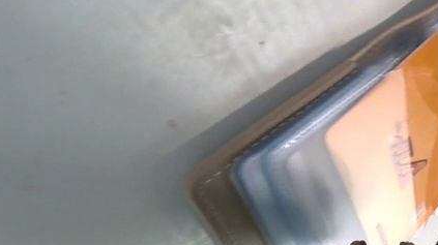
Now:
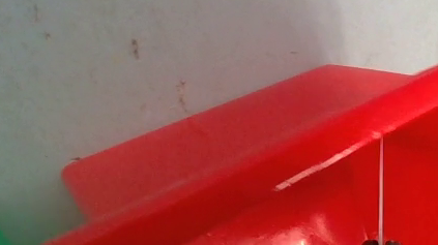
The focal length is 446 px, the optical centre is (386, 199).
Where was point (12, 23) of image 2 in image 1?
out of view
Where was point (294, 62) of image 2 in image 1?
out of view
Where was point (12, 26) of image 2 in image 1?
out of view
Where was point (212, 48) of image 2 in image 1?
out of view
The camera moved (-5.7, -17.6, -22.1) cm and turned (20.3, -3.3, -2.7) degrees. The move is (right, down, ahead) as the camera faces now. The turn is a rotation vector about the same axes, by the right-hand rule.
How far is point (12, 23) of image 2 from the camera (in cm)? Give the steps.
Match in image 1: out of view, so can't triangulate
Depth by eye ≈ 11.7 cm
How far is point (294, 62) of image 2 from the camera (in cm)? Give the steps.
Match in image 1: out of view, so can't triangulate
Depth by eye ≈ 17.3 cm
